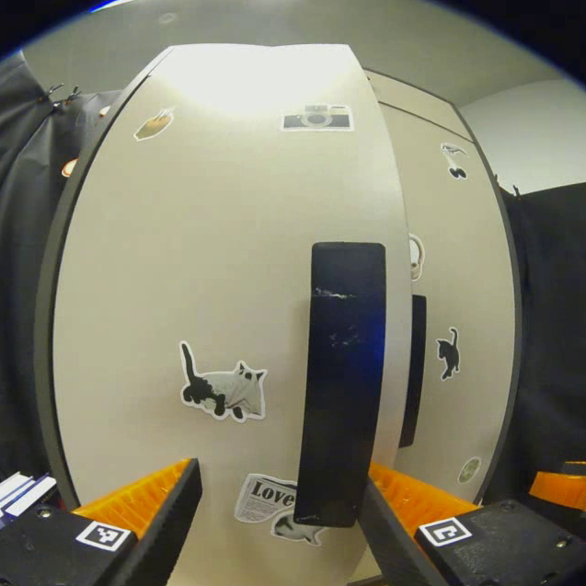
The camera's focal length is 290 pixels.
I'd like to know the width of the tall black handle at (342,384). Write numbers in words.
Three centimetres
